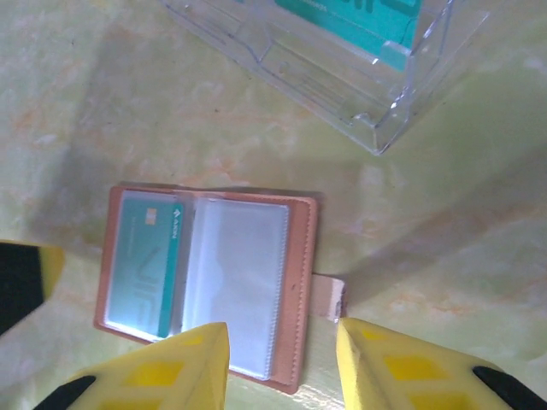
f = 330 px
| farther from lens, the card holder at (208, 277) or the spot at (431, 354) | The card holder at (208, 277) |
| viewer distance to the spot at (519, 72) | 15.2 cm |
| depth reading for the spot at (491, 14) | 16.0 cm |
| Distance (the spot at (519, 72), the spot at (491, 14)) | 3.3 cm |
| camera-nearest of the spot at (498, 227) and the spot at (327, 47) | The spot at (498, 227) |
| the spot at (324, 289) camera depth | 17.9 cm |
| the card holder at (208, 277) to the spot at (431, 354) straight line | 15.4 cm |
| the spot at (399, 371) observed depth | 7.1 cm |
